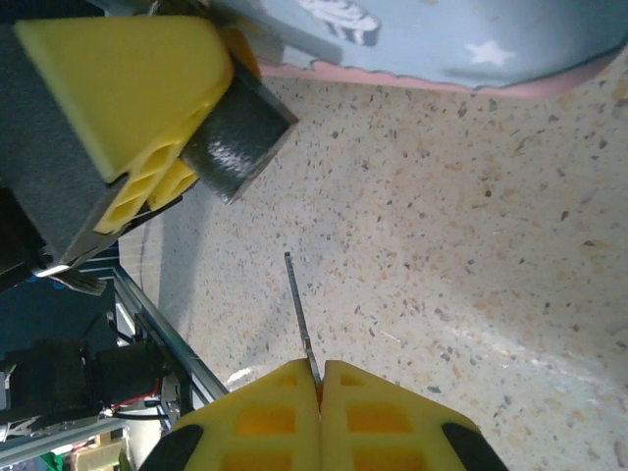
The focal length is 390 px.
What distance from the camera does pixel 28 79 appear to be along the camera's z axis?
0.258ft

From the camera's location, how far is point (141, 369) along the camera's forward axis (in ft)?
1.369

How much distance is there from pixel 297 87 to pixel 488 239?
12.1 centimetres

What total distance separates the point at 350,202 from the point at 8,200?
0.118 meters

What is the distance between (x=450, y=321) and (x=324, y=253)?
72 mm

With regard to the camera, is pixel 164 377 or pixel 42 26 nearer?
pixel 42 26

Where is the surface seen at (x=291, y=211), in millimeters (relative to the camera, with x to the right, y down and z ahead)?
(-12, -15, 203)

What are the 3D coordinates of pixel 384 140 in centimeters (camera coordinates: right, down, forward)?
(2.6, -3.8, 14.7)

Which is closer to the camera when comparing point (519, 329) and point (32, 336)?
point (519, 329)

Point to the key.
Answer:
[299,309]

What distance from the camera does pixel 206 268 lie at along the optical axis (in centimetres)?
31.2

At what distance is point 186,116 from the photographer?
0.286 feet

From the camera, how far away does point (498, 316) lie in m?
0.116

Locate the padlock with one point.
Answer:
(240, 132)

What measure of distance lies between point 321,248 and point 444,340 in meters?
0.074

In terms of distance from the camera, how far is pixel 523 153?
0.106m

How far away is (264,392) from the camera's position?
0.245ft

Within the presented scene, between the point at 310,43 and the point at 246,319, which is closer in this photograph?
the point at 310,43

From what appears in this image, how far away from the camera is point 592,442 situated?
0.321 ft
